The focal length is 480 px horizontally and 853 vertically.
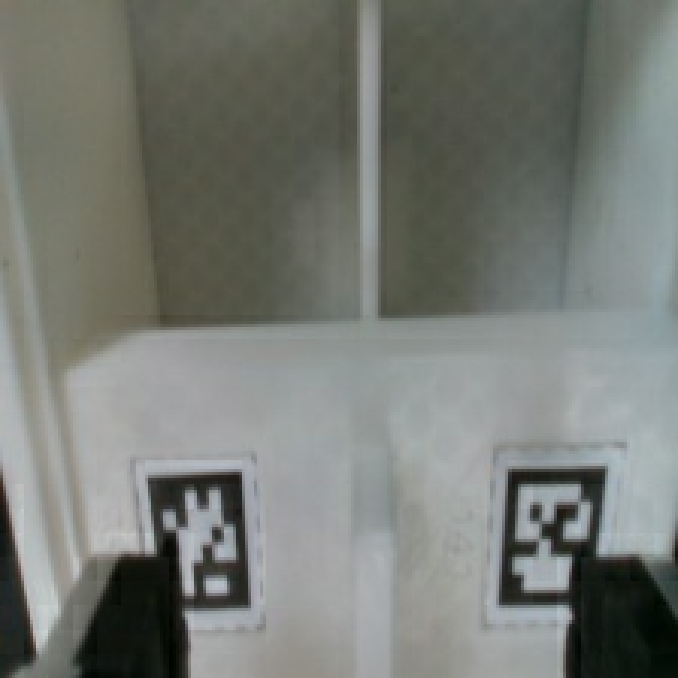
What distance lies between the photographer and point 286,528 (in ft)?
0.332

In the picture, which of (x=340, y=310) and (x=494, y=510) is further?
(x=340, y=310)

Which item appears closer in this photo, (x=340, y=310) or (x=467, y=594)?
(x=467, y=594)

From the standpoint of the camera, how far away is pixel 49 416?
0.314 feet

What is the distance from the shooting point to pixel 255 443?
9.7 centimetres

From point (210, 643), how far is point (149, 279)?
0.066 m

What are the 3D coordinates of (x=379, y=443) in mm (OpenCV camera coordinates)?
(7, 12, 96)

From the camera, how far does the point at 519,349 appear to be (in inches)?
3.63

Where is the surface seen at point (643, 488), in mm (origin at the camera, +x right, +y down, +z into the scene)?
(61, 18, 98)

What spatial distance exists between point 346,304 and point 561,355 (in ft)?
0.233

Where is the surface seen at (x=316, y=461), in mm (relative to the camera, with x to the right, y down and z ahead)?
(-6, 15, 97)

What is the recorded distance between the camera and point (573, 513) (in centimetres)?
9.9

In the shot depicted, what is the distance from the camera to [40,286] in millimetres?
95

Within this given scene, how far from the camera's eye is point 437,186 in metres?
0.141

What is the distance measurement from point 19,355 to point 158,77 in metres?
0.063

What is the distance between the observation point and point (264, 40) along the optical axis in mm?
133

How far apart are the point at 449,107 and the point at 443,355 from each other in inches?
2.36

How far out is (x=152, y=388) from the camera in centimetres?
9.5

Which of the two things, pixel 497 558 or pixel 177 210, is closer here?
pixel 497 558

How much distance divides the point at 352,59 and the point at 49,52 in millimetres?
73

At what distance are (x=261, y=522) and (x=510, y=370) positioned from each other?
5.3cm
